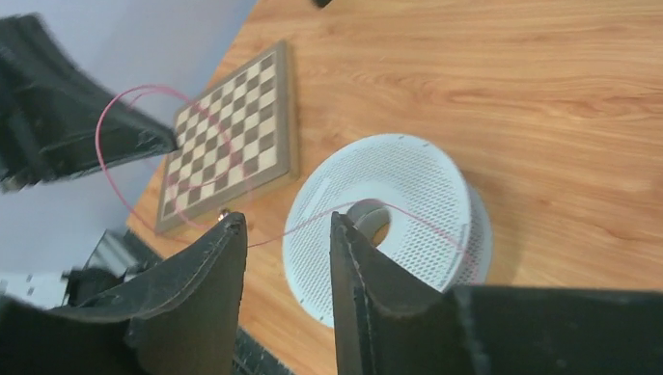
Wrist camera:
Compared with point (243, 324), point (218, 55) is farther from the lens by 36.5 cm.
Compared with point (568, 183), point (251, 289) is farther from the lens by 15.6 cm.
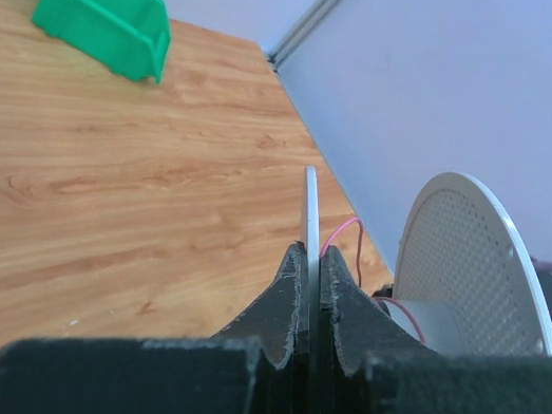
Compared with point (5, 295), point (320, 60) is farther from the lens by 59.4 cm.
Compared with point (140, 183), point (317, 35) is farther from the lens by 42.4 cm.
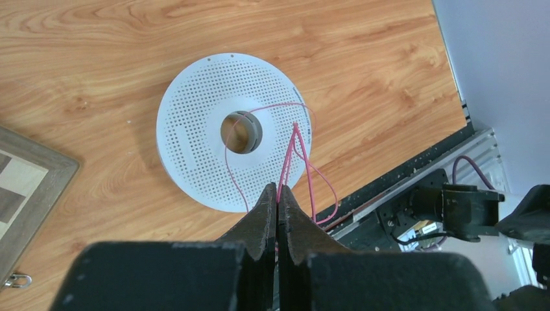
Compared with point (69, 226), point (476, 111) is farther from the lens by 36.0 cm.
